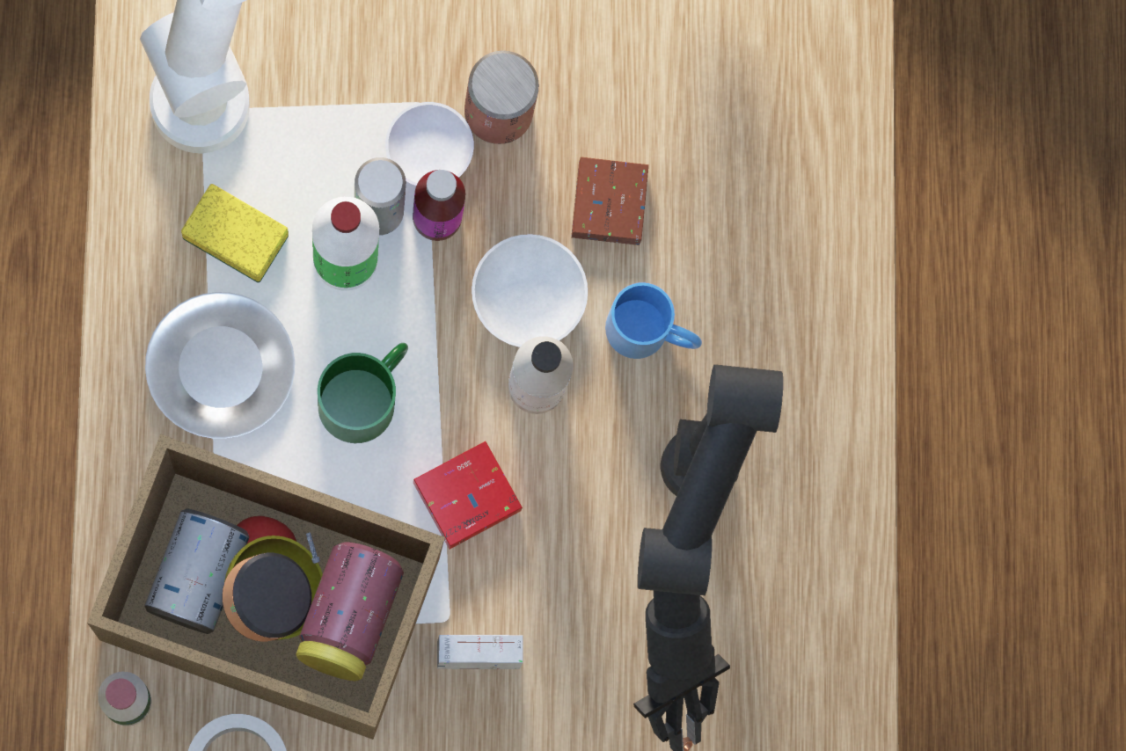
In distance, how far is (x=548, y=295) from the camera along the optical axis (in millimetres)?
3398

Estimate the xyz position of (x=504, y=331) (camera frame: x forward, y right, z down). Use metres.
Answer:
(3.377, -0.062, -0.047)

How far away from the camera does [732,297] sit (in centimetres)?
341.6

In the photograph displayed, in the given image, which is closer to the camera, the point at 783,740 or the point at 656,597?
the point at 656,597

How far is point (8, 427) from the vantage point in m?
3.968

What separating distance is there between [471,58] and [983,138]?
93.3 cm

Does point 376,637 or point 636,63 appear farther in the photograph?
point 636,63

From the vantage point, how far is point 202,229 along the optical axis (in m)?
3.353

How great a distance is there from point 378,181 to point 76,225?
86.0cm

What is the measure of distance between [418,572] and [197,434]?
10.64 inches

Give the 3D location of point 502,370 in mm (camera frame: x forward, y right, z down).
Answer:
(3384, -64, -5)

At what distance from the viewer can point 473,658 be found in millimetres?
3255

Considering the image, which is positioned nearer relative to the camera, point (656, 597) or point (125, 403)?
point (656, 597)

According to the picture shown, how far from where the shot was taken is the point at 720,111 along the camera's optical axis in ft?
11.327

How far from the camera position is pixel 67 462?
13.010 ft

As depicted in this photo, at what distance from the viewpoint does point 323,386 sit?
3.333 meters

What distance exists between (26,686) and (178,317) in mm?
755
